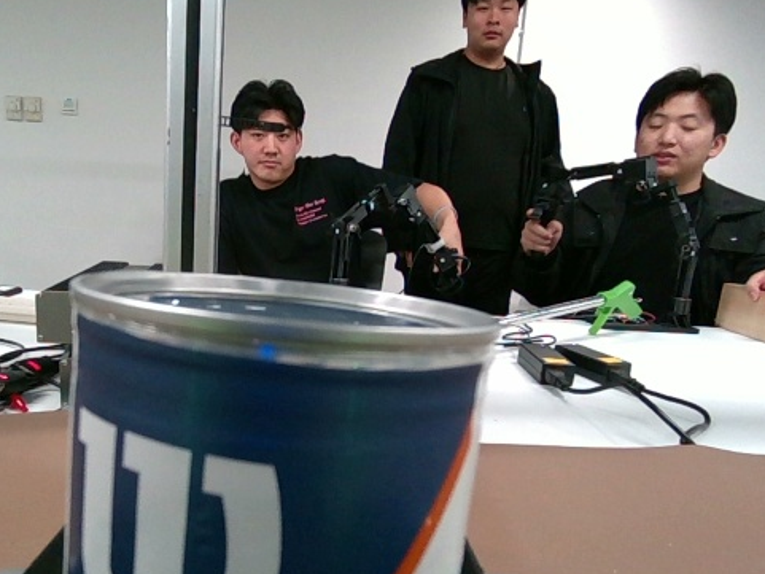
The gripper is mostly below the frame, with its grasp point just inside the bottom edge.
Query: What is the two-direction offset between the gripper axis and the can? Tell me briefly.
Result: That's 0.006 m to the right and 0.053 m up.
